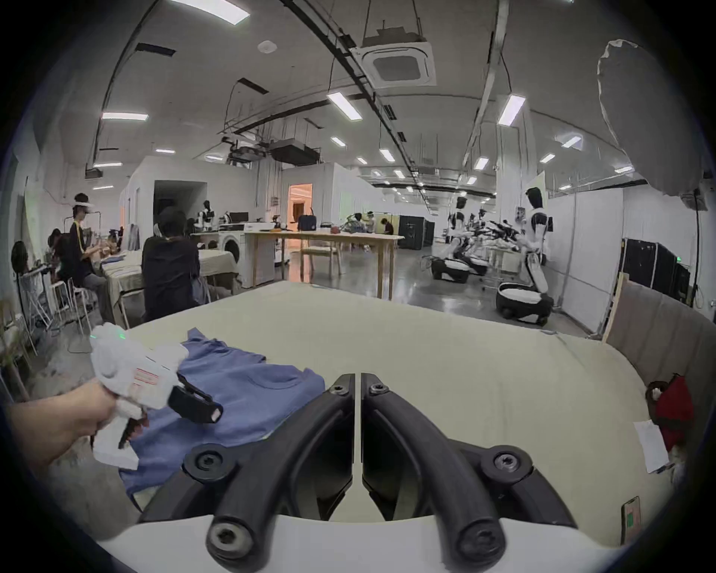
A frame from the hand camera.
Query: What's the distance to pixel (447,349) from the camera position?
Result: 2.1 ft.
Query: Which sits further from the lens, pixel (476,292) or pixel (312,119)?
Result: Pixel (312,119).
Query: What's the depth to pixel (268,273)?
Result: I'd say 9.2 ft.
